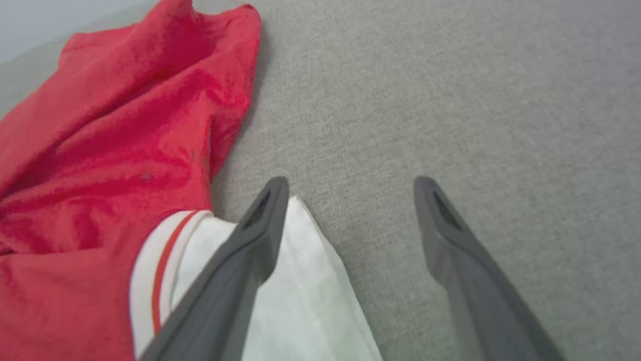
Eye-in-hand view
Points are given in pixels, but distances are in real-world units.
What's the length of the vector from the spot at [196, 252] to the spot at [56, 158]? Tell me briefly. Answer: Somewhere around 12.9 centimetres.
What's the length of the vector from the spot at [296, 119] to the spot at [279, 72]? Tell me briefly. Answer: Somewhere around 4.8 centimetres.
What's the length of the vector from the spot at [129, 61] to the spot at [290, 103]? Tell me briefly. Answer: Somewhere around 10.3 centimetres.
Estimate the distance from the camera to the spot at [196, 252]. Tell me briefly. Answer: 13.4 centimetres from the camera.
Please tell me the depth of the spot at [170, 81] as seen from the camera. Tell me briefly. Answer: Maybe 20.3 centimetres.
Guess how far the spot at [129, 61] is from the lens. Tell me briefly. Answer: Approximately 20.5 centimetres.
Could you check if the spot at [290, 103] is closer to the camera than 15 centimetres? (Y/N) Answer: N
